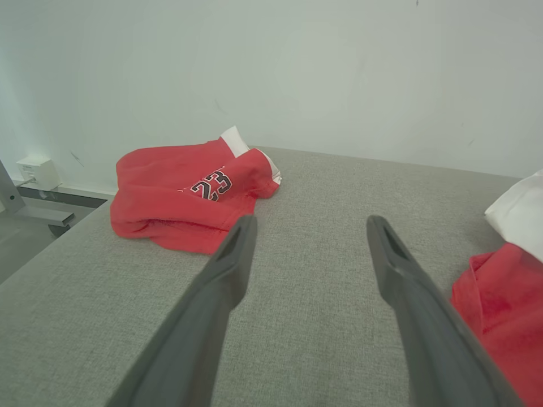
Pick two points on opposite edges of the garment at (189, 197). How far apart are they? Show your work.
Real span ≈ 18.6 cm
Opposite edges: (110, 217), (280, 176)
Apparent span = √((280 − 110)² + (217 − 176)²) = 175 px
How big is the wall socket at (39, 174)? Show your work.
Real span ≈ 10.6 cm
Opposite edges: (32, 156), (45, 190)
Apparent span = √((45 − 32)² + (190 − 156)²) = 36 px
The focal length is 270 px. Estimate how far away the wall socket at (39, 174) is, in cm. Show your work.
Depth = focal length × real span ÷ apparent span = 270 × 10.6 ÷ 36 = 79.5 cm
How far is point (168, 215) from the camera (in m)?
0.242
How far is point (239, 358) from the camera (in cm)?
18.1
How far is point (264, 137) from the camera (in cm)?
65.0
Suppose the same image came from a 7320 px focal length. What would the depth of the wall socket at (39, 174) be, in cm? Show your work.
Depth = focal length × real span ÷ apparent span = 7320 × 10.6 ÷ 36 = 2155.3 cm
